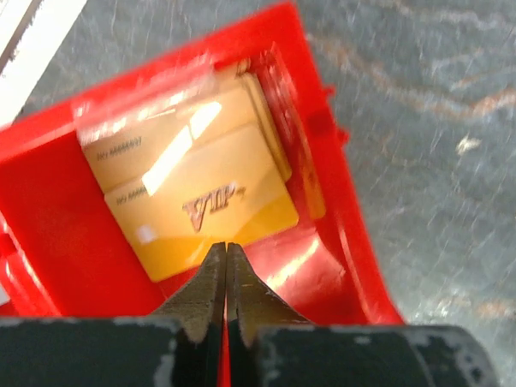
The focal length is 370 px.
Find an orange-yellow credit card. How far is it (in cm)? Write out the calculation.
Position in the image: (209, 197)
Opposite edges: (121, 228), (275, 165)
Span in the image = √((275 − 121)² + (228 − 165)²) = 166 px
Physical span ≈ 8.4 cm
Distance from the camera = focal length × physical span ÷ span in the image = 370 × 8.4 ÷ 166 = 18.7 cm
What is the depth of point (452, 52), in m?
0.168
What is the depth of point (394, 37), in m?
0.168
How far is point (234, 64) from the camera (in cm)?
10.7
